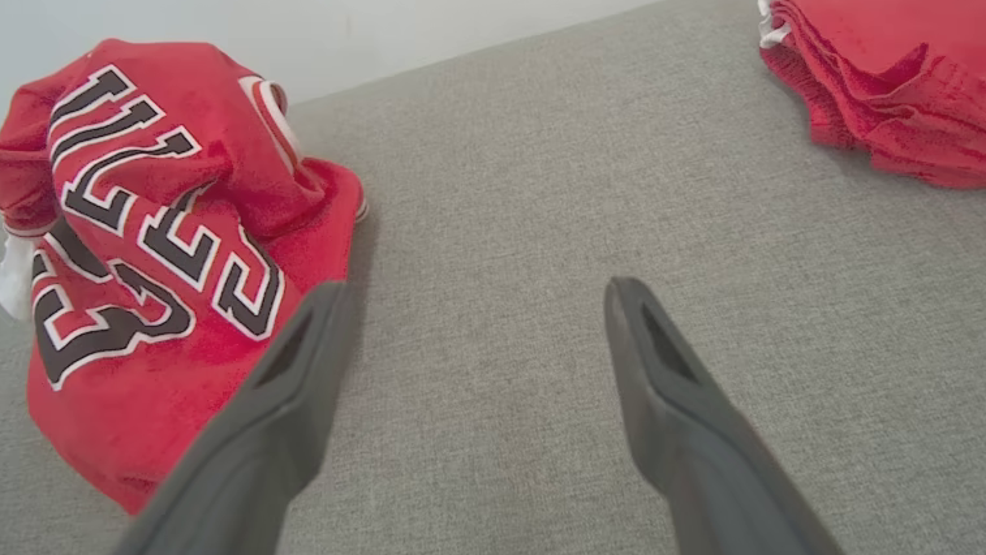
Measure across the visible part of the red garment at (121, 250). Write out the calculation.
True span ≈ 14.3 cm
Edge pixels: (33, 352), (268, 83)
Span in pixels = √((268 - 33)² + (352 - 83)²) = 357 px
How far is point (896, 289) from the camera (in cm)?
22.7
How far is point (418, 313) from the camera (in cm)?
27.3
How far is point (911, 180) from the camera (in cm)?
25.9
